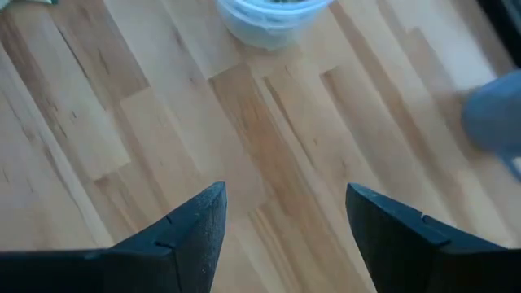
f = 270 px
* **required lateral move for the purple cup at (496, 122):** Right
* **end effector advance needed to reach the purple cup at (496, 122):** 117 mm
